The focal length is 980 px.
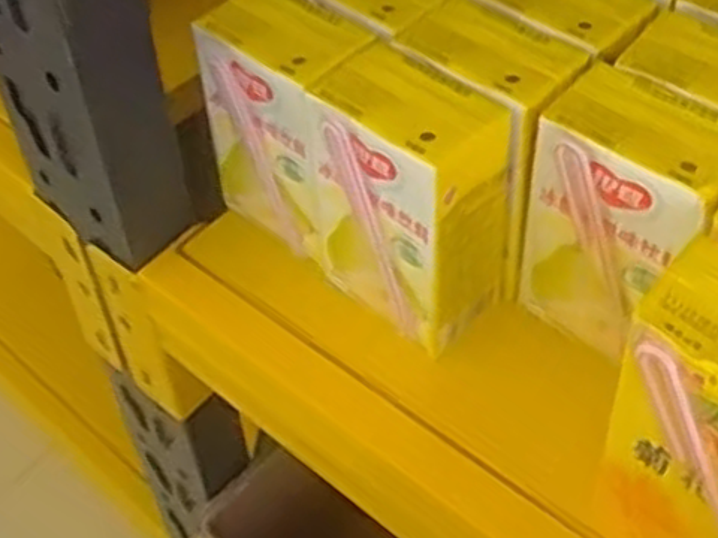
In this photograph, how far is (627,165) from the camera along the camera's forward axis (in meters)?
0.319

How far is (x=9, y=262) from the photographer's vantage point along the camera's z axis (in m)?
2.051

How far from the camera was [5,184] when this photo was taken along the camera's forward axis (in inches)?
76.94

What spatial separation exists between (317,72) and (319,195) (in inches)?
2.05

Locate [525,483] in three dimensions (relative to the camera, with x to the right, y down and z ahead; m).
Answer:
(0.068, 0.086, 0.414)

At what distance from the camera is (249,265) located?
45.4 cm

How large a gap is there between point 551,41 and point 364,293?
12.2cm

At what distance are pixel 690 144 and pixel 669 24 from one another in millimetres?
67

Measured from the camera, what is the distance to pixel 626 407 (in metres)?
0.310

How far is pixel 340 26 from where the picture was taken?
1.221 feet

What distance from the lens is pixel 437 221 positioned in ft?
1.112

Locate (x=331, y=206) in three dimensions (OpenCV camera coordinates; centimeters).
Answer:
(-1.1, -2.5, 38.6)

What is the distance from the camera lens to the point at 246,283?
0.455m

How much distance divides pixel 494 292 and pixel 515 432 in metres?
0.058

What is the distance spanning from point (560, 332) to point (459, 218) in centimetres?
7.7

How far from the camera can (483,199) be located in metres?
0.356

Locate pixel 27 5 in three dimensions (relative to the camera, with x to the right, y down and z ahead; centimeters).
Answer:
(-12.1, -9.7, 35.0)
